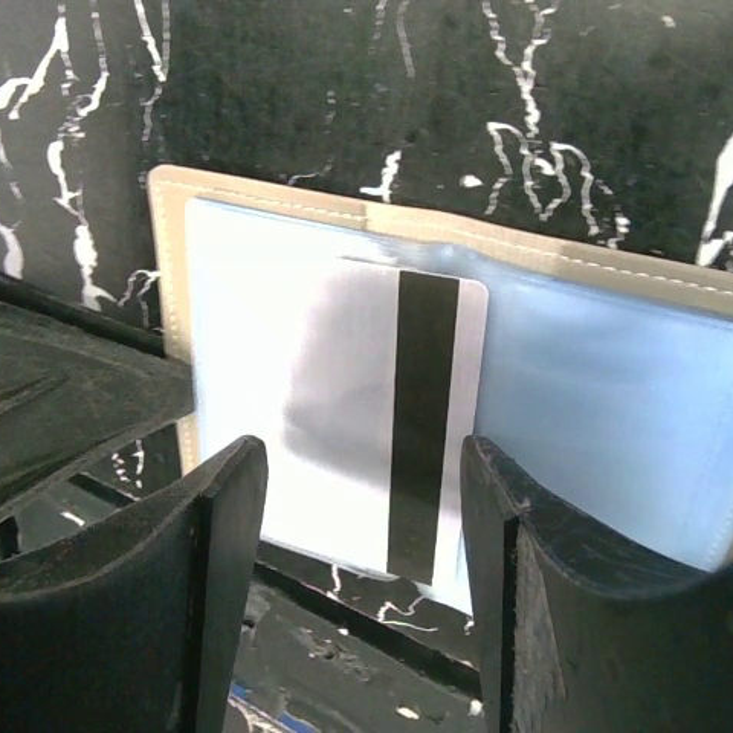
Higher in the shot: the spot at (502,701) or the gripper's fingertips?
the gripper's fingertips
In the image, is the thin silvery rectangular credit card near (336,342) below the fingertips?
no
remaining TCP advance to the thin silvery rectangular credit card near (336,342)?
2.3 cm
